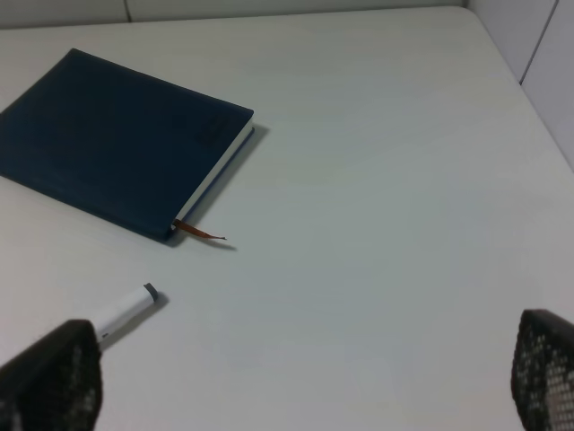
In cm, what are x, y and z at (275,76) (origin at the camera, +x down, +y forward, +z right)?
(-15.1, 59.1, -1.4)

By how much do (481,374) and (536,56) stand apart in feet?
1.12

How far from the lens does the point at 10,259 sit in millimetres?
432

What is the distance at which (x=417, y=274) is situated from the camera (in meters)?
0.43

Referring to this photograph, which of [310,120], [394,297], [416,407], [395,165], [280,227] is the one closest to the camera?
[416,407]

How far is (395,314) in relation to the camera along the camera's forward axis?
0.41m

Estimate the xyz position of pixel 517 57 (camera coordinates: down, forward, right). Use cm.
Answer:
(-17.1, 59.3, 24.5)

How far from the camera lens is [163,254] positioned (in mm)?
439

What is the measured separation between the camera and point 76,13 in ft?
2.06

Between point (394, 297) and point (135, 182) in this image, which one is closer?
point (394, 297)

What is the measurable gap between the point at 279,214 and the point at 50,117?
0.770 feet

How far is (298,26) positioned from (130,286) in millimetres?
387

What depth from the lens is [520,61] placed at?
23.13 inches

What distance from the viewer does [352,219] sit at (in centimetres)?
46.8

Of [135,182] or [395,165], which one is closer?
[135,182]

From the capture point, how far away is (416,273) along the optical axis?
0.43 m

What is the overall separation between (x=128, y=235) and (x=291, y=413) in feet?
0.64

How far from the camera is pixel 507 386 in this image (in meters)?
0.38

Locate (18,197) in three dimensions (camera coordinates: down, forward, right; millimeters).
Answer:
(-16, 472, -231)

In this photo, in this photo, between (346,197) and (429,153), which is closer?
(346,197)

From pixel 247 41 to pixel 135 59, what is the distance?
0.417 feet

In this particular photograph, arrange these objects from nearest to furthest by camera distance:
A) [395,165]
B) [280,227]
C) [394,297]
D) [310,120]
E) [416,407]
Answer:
[416,407] → [394,297] → [280,227] → [395,165] → [310,120]

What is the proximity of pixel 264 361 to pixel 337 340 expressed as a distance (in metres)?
0.06
